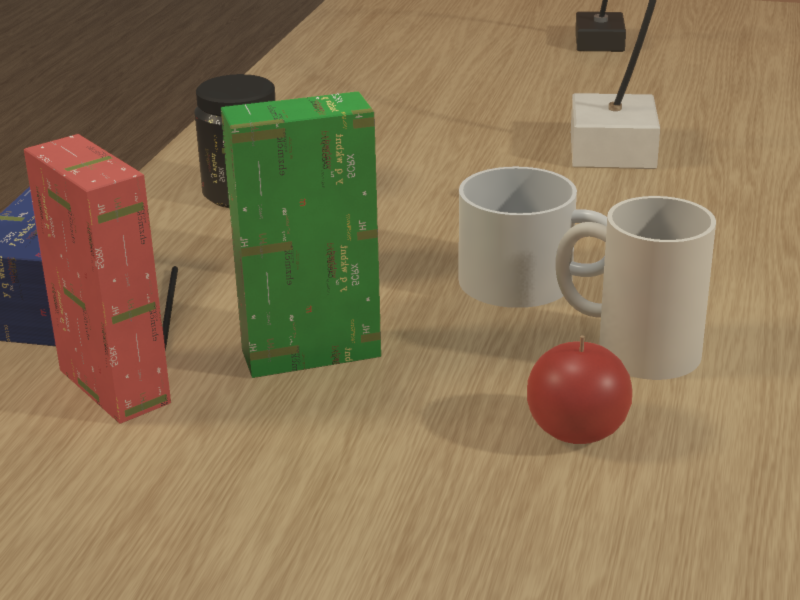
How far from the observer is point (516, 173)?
1.028 meters

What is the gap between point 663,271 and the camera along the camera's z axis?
0.861m

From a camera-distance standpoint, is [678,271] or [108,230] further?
[678,271]

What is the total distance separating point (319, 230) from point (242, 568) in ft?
0.775

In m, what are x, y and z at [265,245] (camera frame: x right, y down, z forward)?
(-0.087, -0.035, 0.866)

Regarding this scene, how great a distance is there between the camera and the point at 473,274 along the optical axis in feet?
3.262

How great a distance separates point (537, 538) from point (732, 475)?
0.134m

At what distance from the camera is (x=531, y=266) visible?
0.974 m

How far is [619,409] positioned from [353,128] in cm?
24.0

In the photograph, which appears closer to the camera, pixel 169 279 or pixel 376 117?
pixel 169 279

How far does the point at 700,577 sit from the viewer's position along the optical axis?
72.6 cm

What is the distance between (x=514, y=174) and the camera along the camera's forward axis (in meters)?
1.029

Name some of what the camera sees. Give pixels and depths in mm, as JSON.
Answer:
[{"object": "box", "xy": [304, 231], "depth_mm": 869}]

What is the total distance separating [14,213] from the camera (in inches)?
38.79

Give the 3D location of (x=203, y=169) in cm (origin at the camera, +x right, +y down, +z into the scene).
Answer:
(-16.7, -11.1, 114.2)

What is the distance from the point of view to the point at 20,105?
368.9 cm

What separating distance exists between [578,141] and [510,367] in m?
0.348

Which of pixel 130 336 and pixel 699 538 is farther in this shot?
pixel 130 336
